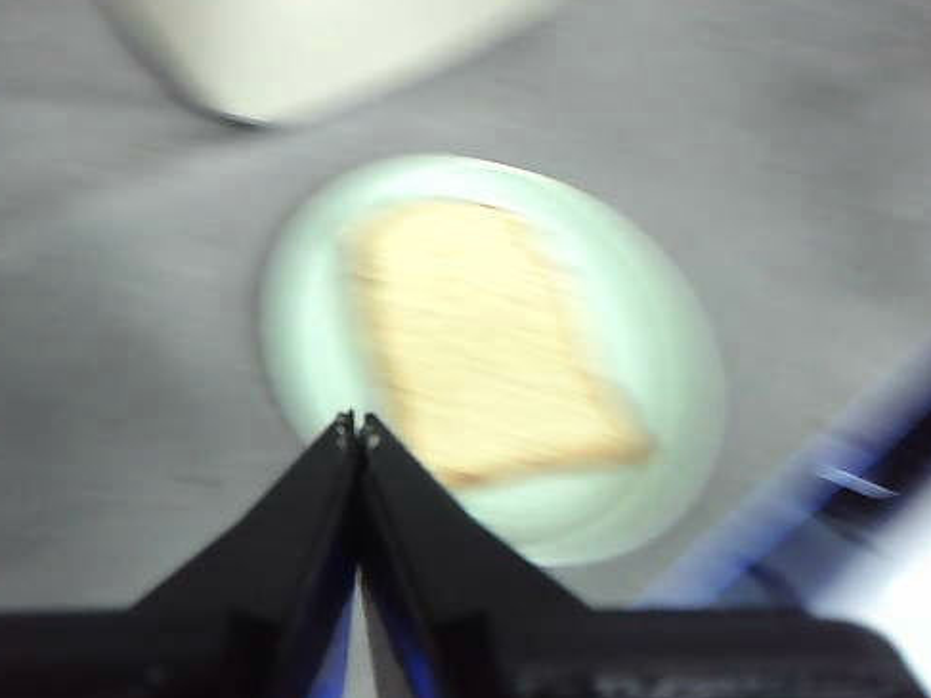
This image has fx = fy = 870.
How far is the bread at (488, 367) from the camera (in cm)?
43.5
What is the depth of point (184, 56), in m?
0.443
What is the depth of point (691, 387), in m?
0.435
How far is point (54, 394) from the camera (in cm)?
39.0
